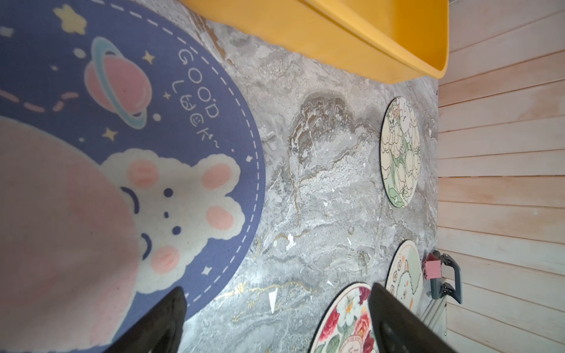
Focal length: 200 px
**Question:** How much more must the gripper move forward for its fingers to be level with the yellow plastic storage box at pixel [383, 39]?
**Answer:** About 11.0 cm along the axis.

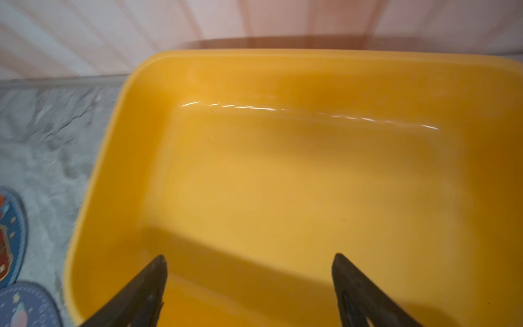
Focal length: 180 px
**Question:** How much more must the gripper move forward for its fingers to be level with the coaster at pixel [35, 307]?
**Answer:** About 7.6 cm along the axis.

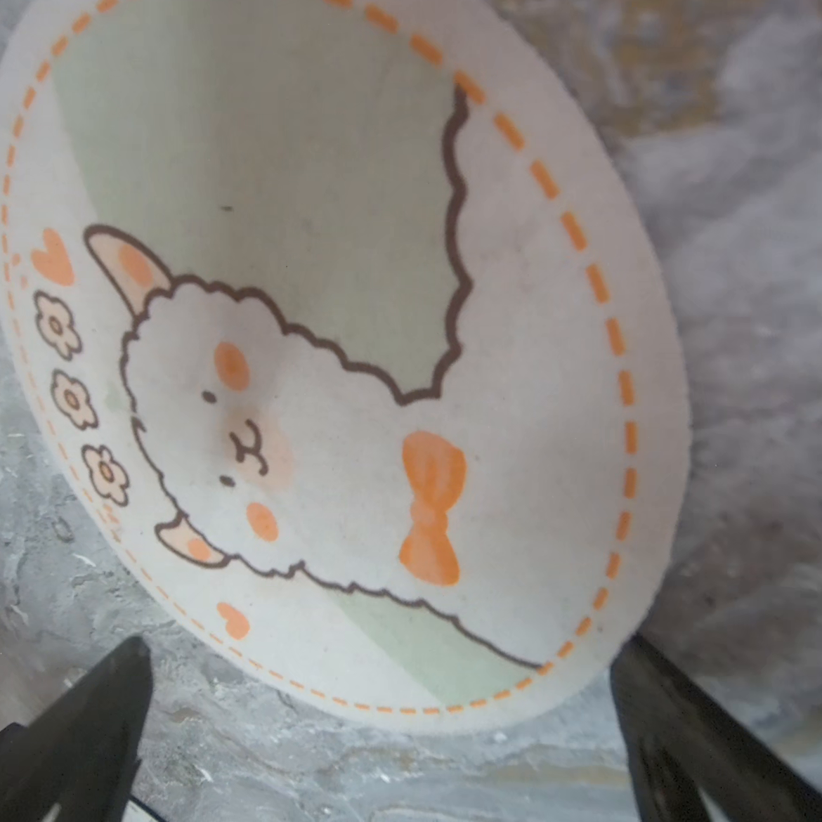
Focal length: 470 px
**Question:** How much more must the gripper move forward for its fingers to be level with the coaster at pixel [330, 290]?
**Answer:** About 2.8 cm along the axis.

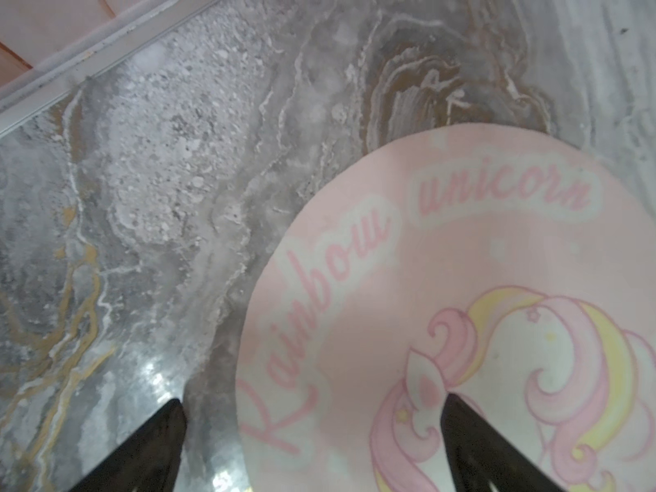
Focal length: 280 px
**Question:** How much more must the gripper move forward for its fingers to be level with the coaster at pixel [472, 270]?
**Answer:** About 2.7 cm along the axis.

